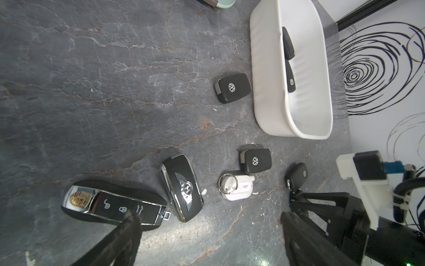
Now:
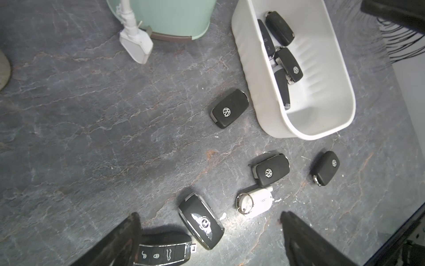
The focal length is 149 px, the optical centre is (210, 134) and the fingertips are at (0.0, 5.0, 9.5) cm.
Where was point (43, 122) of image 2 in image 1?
out of view
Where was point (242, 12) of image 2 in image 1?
[265, 8]
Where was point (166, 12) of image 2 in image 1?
out of view
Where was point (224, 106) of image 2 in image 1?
[230, 81]
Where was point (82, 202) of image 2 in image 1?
[34, 115]
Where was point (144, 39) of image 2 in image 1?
out of view
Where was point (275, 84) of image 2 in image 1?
[285, 76]
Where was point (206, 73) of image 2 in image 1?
[219, 46]
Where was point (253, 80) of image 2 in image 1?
[259, 72]
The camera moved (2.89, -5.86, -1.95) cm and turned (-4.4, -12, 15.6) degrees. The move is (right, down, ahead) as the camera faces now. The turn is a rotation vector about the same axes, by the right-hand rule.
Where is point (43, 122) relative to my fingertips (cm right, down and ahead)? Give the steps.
Match in image 1: out of view, so can't triangulate
Estimated depth ≈ 15.8 cm
Right of the camera ≈ -17.9 cm
Down from the camera ≈ -1.2 cm
Offset = (right, down, depth) - fingertips = (-17.9, -1.2, 15.8) - (0.0, 5.0, 9.5) = (-17.9, -6.2, 6.3) cm
Between the fingers? no
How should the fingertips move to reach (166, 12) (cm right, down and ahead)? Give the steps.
Match in image 1: out of view, so can't triangulate
Estimated depth ≈ 16.5 cm
Right of the camera ≈ -4.9 cm
Down from the camera ≈ -12.6 cm
Offset = (right, down, depth) - fingertips = (-4.9, -12.6, 16.5) - (0.0, 5.0, 9.5) = (-4.9, -17.6, 7.0) cm
Between the fingers? no
